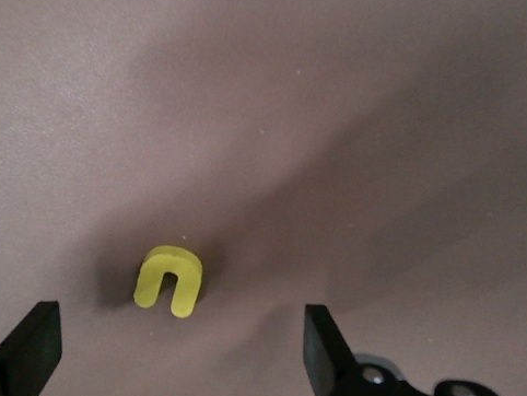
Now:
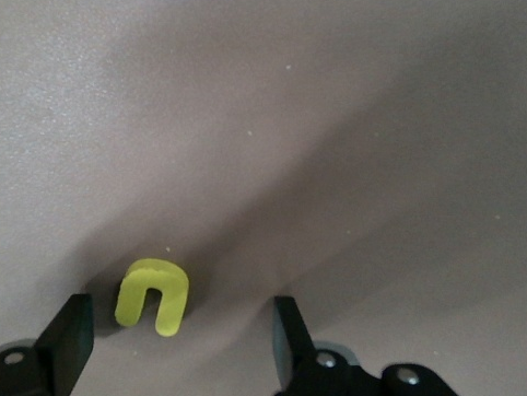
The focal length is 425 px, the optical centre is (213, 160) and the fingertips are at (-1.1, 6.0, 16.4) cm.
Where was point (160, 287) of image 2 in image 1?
[176, 271]
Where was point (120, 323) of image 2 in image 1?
[138, 304]
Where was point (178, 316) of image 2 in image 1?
[192, 299]
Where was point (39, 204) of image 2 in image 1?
[67, 193]
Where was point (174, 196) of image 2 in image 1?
[191, 188]
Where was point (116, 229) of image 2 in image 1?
[137, 217]
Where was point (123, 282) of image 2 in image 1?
[142, 266]
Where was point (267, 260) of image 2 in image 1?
[277, 249]
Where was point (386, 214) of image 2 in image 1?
[387, 210]
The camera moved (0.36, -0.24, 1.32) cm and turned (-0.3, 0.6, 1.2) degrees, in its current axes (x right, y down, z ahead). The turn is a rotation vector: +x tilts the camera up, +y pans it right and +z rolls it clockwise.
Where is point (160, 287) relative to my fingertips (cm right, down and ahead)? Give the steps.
In image 1: (176, 271)
Lens distortion: small
Without the rotation = (176, 271) rotated by (0.3, -0.6, -1.2) degrees = (174, 270)
Parallax in y = 270 - 287 = -17 px
Pixels from centre = 270 - 160 = 110 px
Depth = (focal length * move down - pixels from centre * move ahead) / parallax = (425 * (-0.24) - 110 * 1.32) / (-17) = (-102 - 145.2) / (-17) = -247.2 / (-17) = 14.5 cm
Right of the camera = (x - centre x) * depth / focal length = (160 - 213) * 14.5 / 425 = -1.8 cm
Down from the camera = (y - centre y) * depth / focal length = (287 - 160) * 14.5 / 425 = 4.3 cm
From the fingertips = (right, down, depth) - fingertips = (-1.8, 4.3, 14.5) - (-1.1, 6.0, 16.4) = (-0.7, -1.7, -1.9) cm
Would closing now pinch that exact spot? no
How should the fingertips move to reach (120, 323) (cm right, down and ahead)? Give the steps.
In image 1: (138, 304)
Lens distortion: small
Without the rotation = (138, 304) rotated by (0.3, -0.6, -1.2) degrees = (137, 303)
Parallax in y = 303 - 323 = -20 px
Pixels from centre = 303 - 160 = 143 px
Depth = (focal length * move down - pixels from centre * move ahead) / parallax = (425 * (-0.24) - 143 * 1.32) / (-20) = (-102 - 188.76) / (-20) = -290.76 / (-20) = 14.5 cm
Right of the camera = (x - centre x) * depth / focal length = (120 - 213) * 14.5 / 425 = -3.2 cm
Down from the camera = (y - centre y) * depth / focal length = (323 - 160) * 14.5 / 425 = 5.6 cm
From the fingertips = (right, down, depth) - fingertips = (-3.2, 5.6, 14.5) - (-1.1, 6.0, 16.4) = (-2.1, -0.4, -1.9) cm
Would closing now pinch that exact spot? maybe
